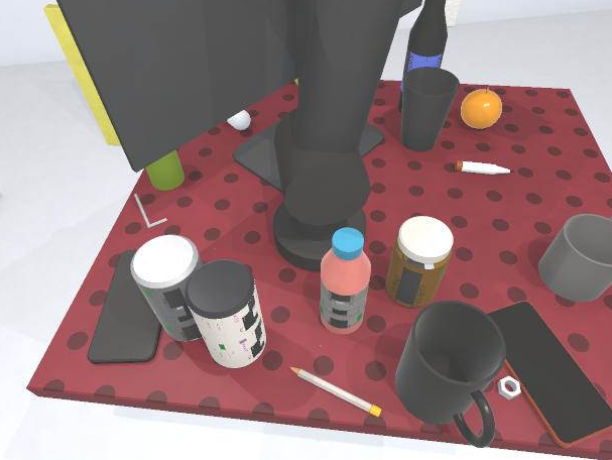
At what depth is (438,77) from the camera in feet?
2.19

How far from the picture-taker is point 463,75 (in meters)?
2.61

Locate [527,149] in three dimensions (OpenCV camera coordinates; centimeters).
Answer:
(37.0, -13.3, 70.3)

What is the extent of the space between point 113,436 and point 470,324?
1.30 m

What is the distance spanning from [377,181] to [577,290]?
0.999ft

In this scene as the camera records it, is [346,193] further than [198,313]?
Yes

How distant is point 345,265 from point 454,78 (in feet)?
1.32

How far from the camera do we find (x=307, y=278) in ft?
1.80

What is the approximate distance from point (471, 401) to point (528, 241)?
28.4 cm

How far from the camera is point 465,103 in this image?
717mm

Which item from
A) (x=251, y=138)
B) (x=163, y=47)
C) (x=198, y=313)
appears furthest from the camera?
(x=251, y=138)

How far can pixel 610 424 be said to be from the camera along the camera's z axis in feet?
1.37

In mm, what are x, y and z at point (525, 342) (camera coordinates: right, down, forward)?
(249, 127, 477)

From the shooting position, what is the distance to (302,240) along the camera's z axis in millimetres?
545

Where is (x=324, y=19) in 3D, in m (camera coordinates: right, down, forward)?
(0.015, -0.173, 0.351)

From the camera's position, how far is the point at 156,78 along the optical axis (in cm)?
43.6

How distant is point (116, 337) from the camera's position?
1.620 feet

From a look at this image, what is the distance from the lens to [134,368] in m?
0.48

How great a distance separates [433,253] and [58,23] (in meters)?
1.95

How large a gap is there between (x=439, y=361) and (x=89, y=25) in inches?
18.59

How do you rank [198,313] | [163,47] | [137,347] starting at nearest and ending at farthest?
[198,313] → [163,47] → [137,347]

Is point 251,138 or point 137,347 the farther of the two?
point 251,138
